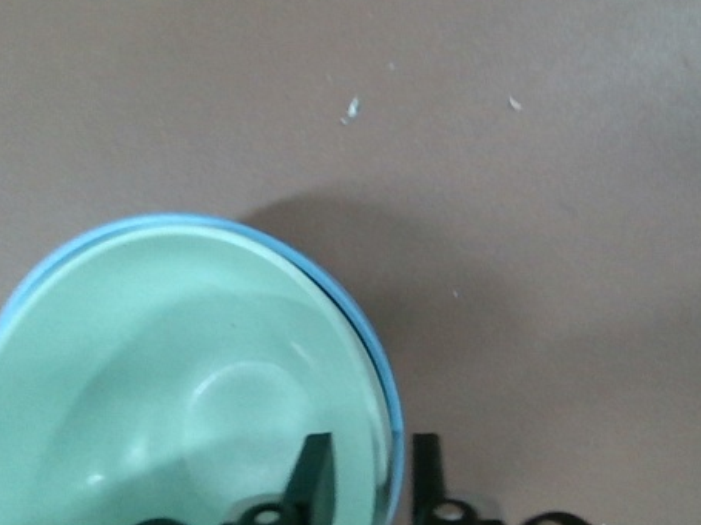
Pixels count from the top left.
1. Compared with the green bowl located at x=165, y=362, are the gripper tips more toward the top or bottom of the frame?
bottom
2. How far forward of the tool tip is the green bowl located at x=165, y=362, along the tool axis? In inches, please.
approximately 1.5 in
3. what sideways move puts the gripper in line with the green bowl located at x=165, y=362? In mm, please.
left: 71 mm
